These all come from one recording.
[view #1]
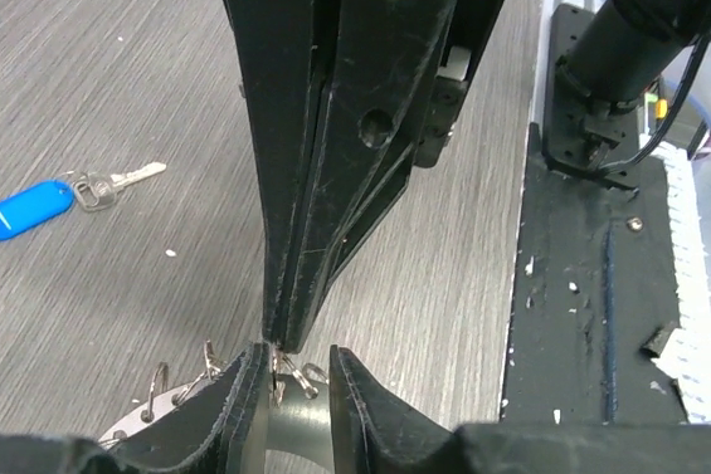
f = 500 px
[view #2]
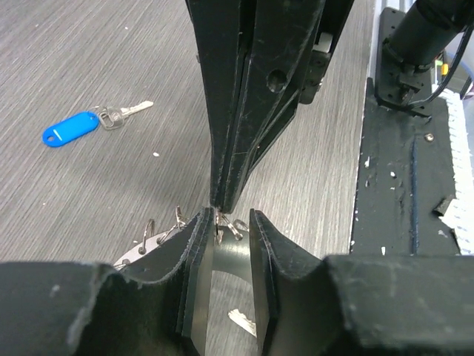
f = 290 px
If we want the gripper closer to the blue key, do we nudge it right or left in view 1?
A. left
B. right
A
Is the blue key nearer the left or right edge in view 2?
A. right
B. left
B
